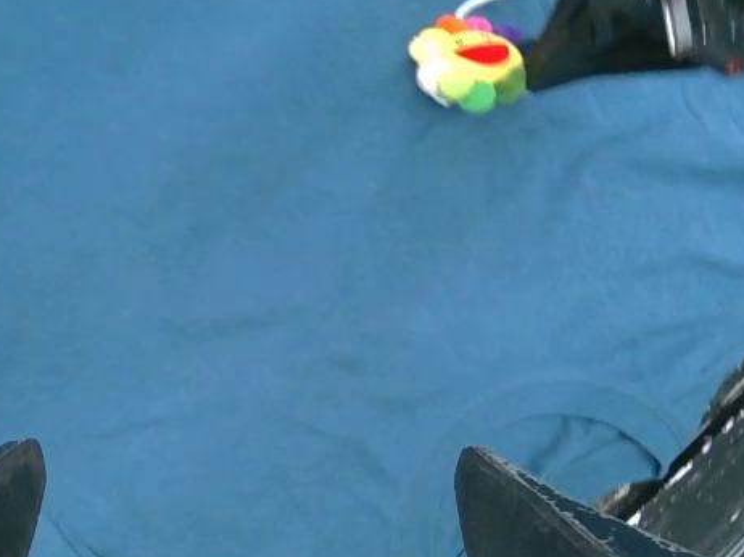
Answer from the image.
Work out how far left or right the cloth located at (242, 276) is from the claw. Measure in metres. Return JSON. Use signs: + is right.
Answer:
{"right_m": -0.012}
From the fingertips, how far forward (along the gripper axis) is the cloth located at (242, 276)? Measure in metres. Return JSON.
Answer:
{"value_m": 0.168}
